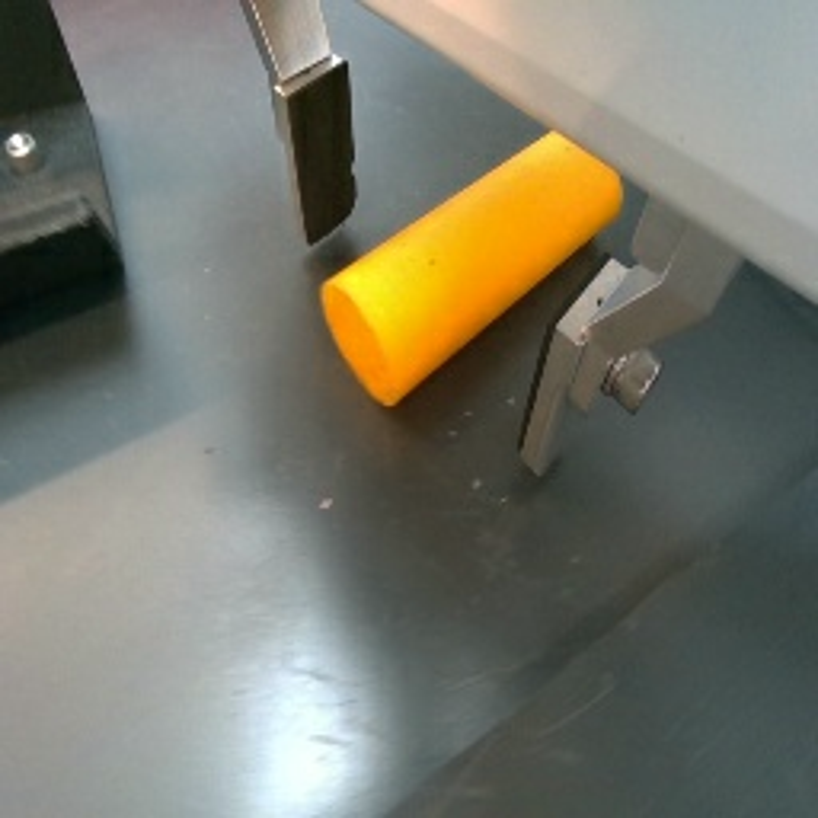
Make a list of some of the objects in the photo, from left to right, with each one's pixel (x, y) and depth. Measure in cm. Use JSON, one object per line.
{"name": "black metal bracket", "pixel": [55, 209], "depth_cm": 12.1}
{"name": "orange cylinder", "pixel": [410, 305], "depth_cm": 13.0}

